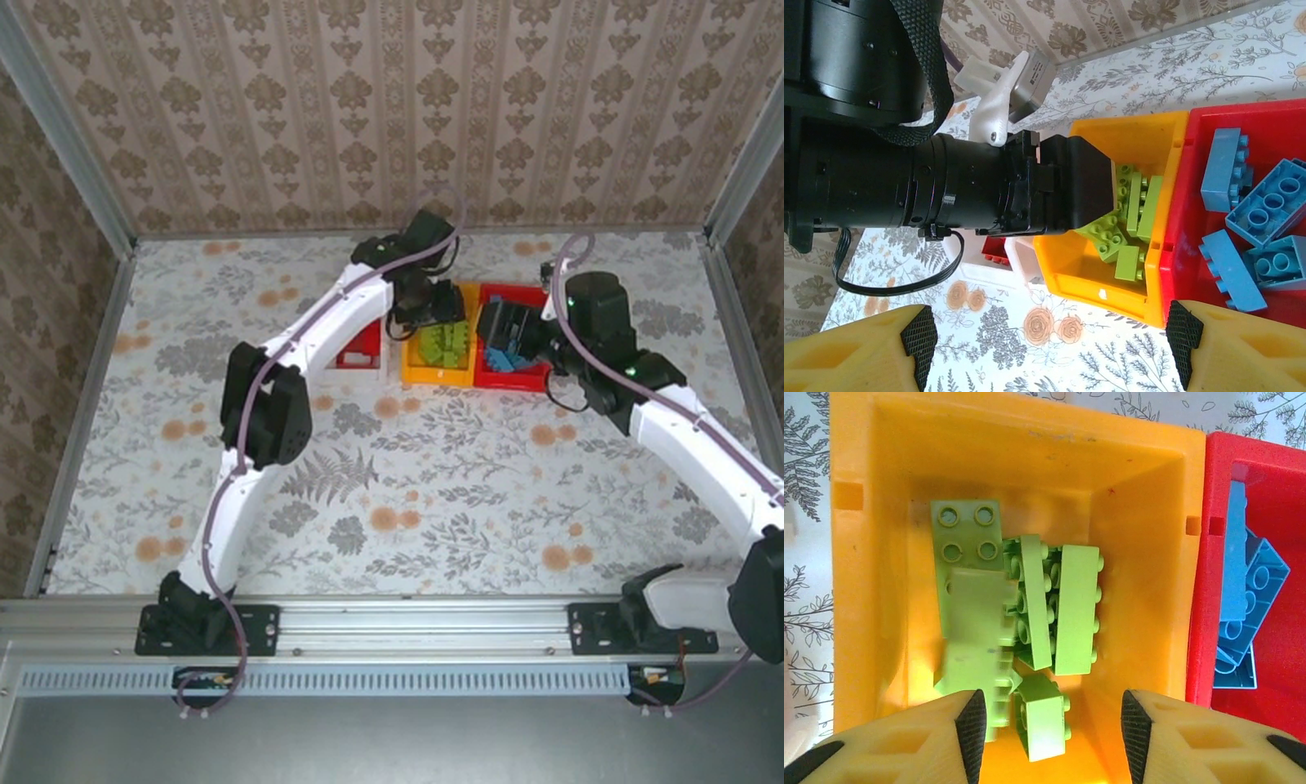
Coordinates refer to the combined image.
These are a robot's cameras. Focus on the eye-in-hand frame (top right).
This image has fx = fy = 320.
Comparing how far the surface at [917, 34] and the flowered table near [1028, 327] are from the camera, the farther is the flowered table near [1028, 327].
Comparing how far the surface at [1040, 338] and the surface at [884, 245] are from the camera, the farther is the surface at [884, 245].
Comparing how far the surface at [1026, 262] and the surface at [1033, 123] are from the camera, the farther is the surface at [1033, 123].
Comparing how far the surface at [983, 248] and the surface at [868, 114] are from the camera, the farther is the surface at [983, 248].
